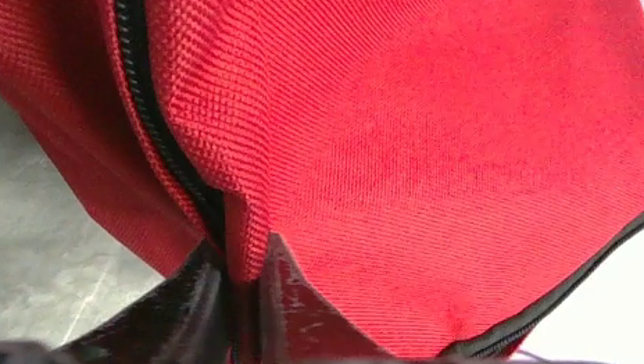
The zip @ (129, 57) is less than 210 mm from camera, true? Answer yes or no.
Yes.
Is the distance from the camera to the surface at (447, 159) smaller than the distance from the camera to the surface at (603, 138)? Answer yes or no.
Yes.
Can you tell how far the surface at (344, 57) is from the camera? In mm, please. Answer in a sentence.
The distance between the camera and the surface at (344, 57) comes out to 168 mm.
Pick the farther one: the surface at (557, 247) or the surface at (410, 318). Use a full sentence.
Measured from the camera, the farther of the surface at (557, 247) and the surface at (410, 318) is the surface at (557, 247).
please estimate depth for the surface at (490, 164)
In mm, please. Use a full sentence.
The photo places the surface at (490, 164) at a depth of 206 mm.
Guess how far the surface at (591, 178) is from the lens. In mm, please. Use a full sentence.
Along the camera's viewing axis, the surface at (591, 178) is 230 mm out.
How distant is the surface at (603, 138) from the zip @ (129, 57)? In mm, please. Use a full sentence.
distance from the zip @ (129, 57) to the surface at (603, 138) is roughly 195 mm
